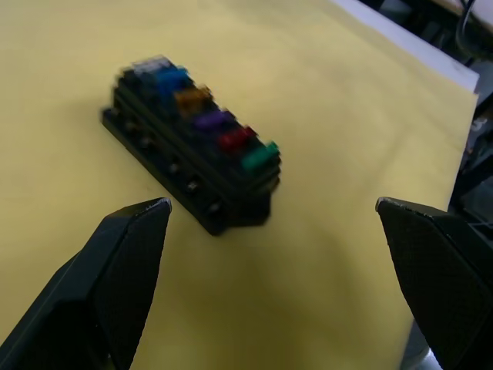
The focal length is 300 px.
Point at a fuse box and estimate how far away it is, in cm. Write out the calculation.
Location: (192, 158)
Endpoints: (124, 69), (269, 214)
Span in the image = sqrt((269 - 124)^2 + (214 - 69)^2) = 205 px
Actual span ≈ 11.2 cm
Depth = focal length * actual span / span in the image = 300 * 11.2 / 205 = 16.4 cm
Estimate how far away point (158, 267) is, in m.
0.091
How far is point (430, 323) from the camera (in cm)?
7.2
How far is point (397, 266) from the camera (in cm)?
9.0
